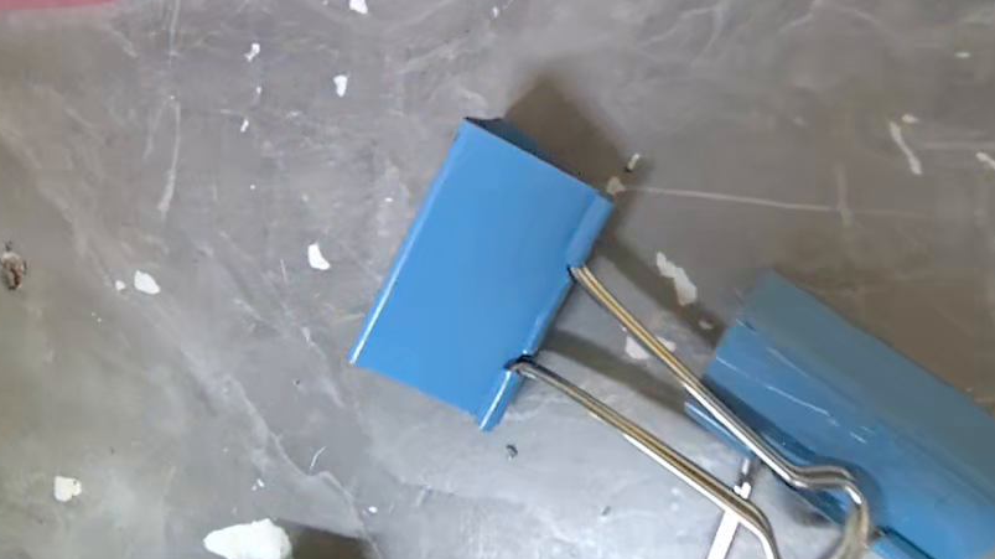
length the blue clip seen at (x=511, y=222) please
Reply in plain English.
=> Probably 2.0 inches.
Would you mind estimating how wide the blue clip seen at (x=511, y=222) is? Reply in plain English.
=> About 1.3 inches.
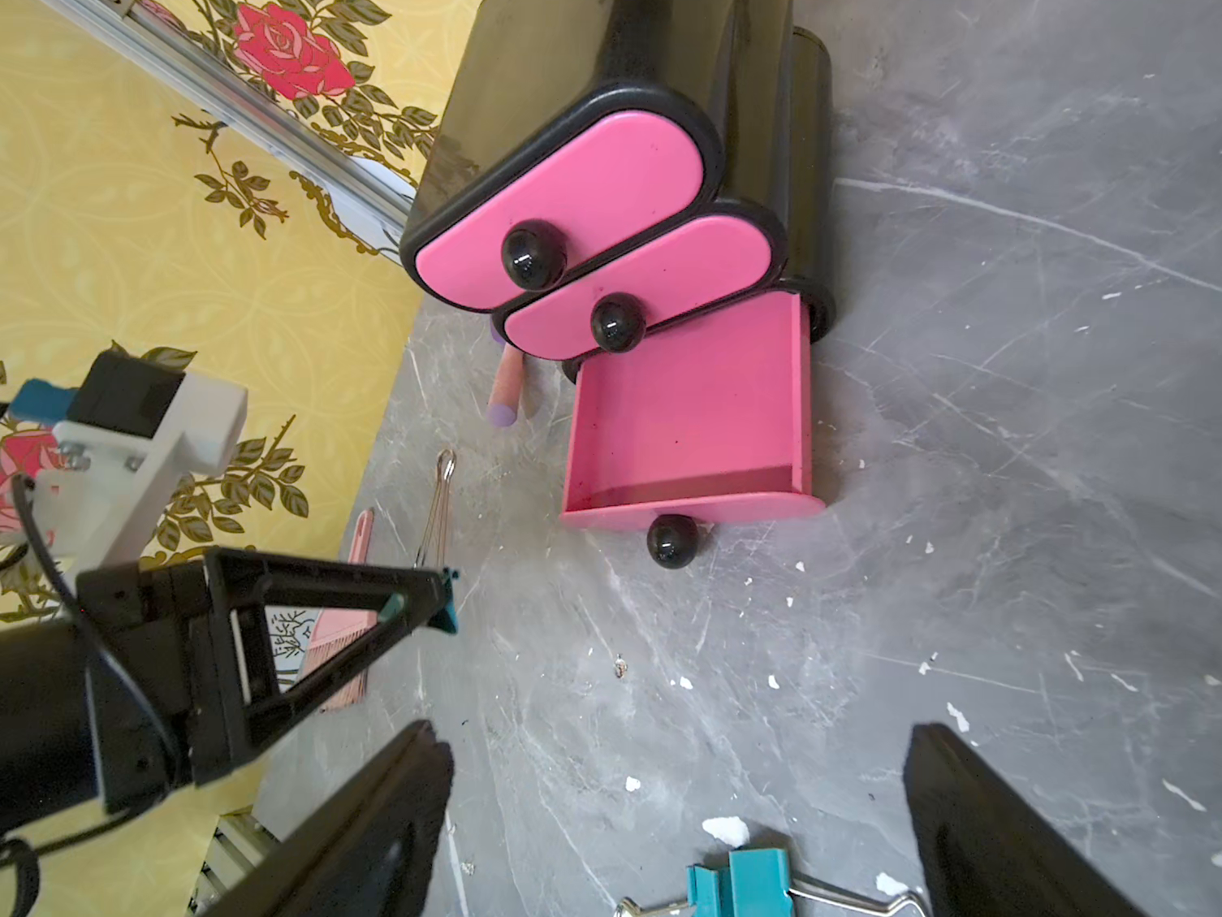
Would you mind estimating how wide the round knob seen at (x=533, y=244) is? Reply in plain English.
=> About 1.1 inches.
